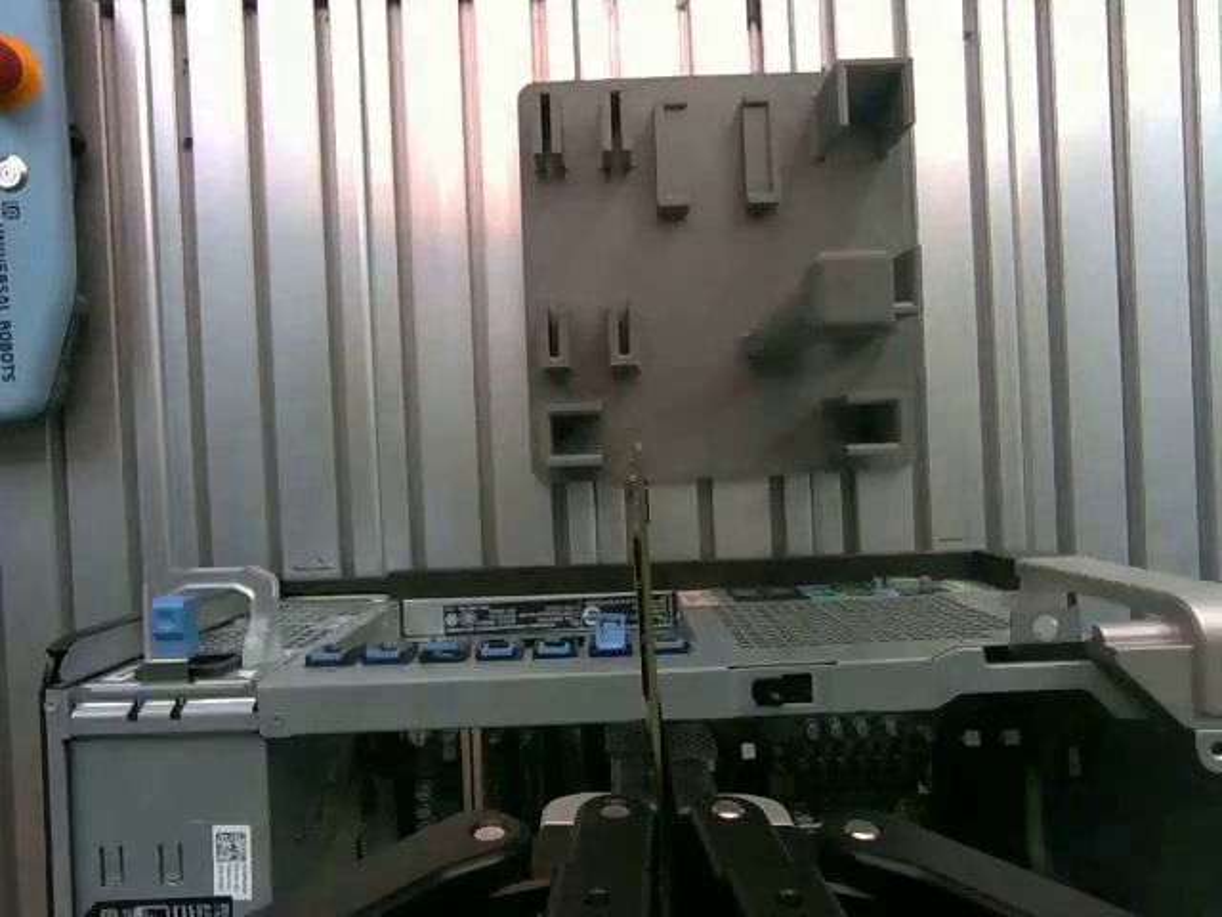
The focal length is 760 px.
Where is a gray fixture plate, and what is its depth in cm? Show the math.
Pixel: (697, 276)
Opposite edges: (713, 76), (729, 479)
Size in pixels = sqrt((729 - 713)^2 + (479 - 76)^2) = 403 px
Physical size: about 21.8 cm
Distance = focal length * physical size / size in pixels = 760 * 21.8 / 403 = 41.1 cm
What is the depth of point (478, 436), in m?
0.415
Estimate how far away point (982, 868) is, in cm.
9.8
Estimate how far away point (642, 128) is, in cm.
40.4
